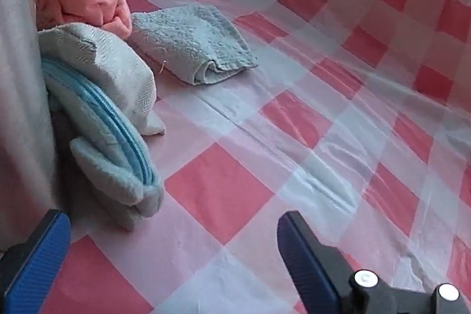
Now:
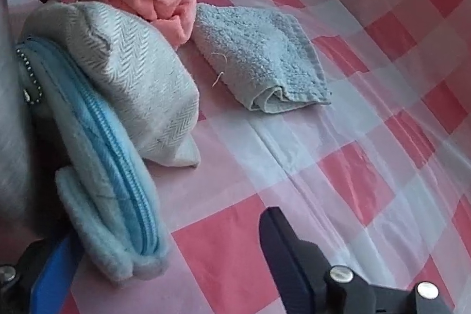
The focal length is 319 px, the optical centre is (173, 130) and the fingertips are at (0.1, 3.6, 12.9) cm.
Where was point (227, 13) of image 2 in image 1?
[157, 15]
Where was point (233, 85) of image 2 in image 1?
[175, 69]
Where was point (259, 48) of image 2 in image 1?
[189, 36]
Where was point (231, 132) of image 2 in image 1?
[183, 104]
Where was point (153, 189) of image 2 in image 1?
[141, 137]
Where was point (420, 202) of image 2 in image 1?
[358, 124]
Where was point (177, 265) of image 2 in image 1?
[170, 204]
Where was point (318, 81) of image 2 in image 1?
[243, 51]
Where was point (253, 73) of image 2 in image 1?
[189, 55]
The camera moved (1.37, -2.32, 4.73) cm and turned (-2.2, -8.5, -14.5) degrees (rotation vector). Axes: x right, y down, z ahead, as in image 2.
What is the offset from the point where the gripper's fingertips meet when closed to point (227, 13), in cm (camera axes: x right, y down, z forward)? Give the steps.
Match in image 1: (157, 15)
Lens distortion: small
With the camera's turn undone = (157, 15) rotated by (2.2, 8.5, 14.5) degrees = (236, 5)
Disparity in x = 236 − 227 = 9 px, too small to triangulate
Depth ≈ 23.4 cm
Right of the camera ≈ 4.2 cm
Down from the camera ≈ -9.1 cm
Offset = (right, down, depth) − fingertips = (4.2, -9.1, 23.4) − (0.1, 3.6, 12.9) = (4.1, -12.7, 10.5) cm
Between the fingers? no
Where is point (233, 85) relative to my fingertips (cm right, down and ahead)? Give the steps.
Match in image 1: (175, 69)
Lens distortion: small
With the camera's turn undone = (175, 69) rotated by (2.2, 8.5, 14.5) degrees = (240, 64)
Disparity in y = 64 − 85 = -21 px
Pixels from centre = 64 − 130 = -66 px
Depth = (focal length × move down − pixels from centre × move ahead) ÷ disparity = (319 × (-2.32) − (-66) × 4.73) ÷ (-21) = (-740.08 − (-312.18)) ÷ (-21) = -427.9 ÷ (-21) = 20.4 cm
Right of the camera = (x − centre x) × depth ÷ focal length = (233 − 173) × 20.4 ÷ 319 = 3.8 cm
Down from the camera = (y − centre y) × depth ÷ focal length = (85 − 130) × 20.4 ÷ 319 = -2.9 cm
Offset = (right, down, depth) − fingertips = (3.8, -2.9, 20.4) − (0.1, 3.6, 12.9) = (3.7, -6.5, 7.5) cm
Between the fingers? no
